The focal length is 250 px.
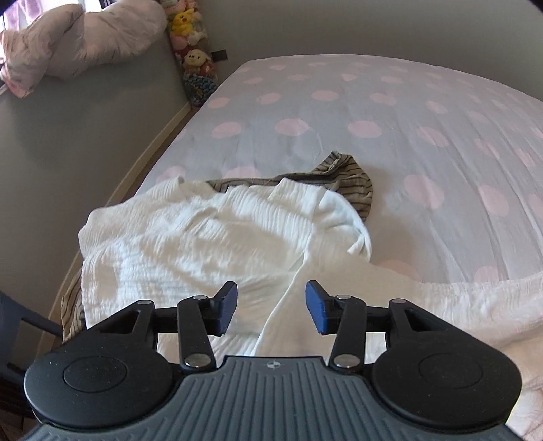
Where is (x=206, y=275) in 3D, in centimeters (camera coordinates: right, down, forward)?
(-5.6, 4.5, 20.6)

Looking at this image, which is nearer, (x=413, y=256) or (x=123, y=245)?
(x=123, y=245)

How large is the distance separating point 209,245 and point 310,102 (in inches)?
18.66

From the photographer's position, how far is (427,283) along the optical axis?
0.25 m

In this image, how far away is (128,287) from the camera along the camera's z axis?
0.21 metres

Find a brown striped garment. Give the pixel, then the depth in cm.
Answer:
(350,180), 33.9 cm

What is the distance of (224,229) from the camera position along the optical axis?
0.26m

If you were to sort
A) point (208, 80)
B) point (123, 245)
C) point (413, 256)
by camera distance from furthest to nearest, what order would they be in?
point (208, 80) → point (413, 256) → point (123, 245)

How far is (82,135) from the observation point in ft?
2.98

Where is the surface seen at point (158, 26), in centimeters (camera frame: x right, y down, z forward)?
(-67.3, -115.6, 102.8)

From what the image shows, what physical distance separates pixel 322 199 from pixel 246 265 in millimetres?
129

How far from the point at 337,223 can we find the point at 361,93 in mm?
486

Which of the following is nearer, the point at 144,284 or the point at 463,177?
the point at 144,284

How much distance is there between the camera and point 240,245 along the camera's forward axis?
0.25 metres

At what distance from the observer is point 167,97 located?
151.9 centimetres

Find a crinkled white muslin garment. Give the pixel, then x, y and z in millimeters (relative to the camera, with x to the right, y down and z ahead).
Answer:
[190, 244], at (-80, 21, 236)

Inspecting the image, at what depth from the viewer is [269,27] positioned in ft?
4.51

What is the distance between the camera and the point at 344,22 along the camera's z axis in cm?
124.0

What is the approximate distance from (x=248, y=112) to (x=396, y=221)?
0.43 metres
